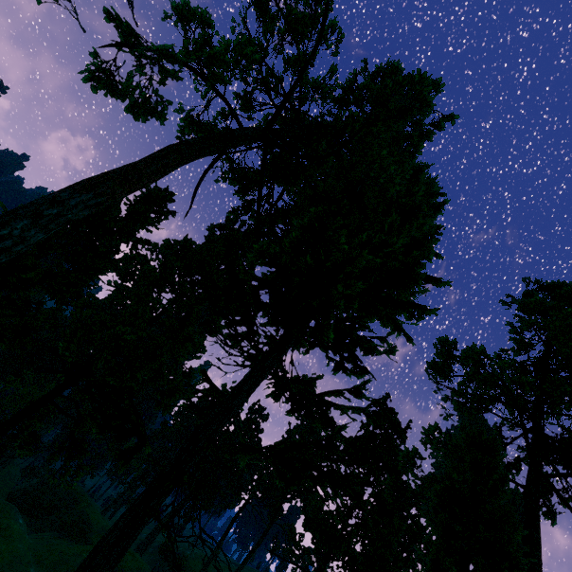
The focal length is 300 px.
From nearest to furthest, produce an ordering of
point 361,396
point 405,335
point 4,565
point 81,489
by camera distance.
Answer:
point 361,396 < point 405,335 < point 4,565 < point 81,489

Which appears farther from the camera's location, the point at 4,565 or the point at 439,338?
the point at 4,565

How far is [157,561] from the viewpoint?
6051 centimetres

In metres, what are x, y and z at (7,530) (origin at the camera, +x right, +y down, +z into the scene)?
(-32.29, 28.42, 35.42)

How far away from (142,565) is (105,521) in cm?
1636

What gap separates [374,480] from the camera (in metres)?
19.6

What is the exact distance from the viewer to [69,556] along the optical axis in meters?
40.0

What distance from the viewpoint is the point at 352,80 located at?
112 ft

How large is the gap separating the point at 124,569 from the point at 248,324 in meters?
44.2

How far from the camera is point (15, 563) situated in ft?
108

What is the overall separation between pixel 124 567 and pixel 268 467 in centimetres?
2778

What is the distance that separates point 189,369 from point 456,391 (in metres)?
19.0

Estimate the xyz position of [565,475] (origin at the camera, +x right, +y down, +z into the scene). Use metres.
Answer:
(14.11, 9.58, 15.11)

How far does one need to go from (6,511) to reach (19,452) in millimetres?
34627

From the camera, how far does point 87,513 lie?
50.9m

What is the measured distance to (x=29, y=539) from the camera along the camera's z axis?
41.0 metres

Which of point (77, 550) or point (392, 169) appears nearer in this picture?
point (392, 169)

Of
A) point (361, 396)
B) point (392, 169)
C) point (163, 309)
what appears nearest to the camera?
point (163, 309)

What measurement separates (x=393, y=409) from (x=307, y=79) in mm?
29645

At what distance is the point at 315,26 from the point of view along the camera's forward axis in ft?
78.6

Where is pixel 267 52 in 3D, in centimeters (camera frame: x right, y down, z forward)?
(-144, -1843, 2401)

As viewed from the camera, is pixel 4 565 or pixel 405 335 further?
pixel 4 565

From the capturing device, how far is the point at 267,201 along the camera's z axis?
94.5ft
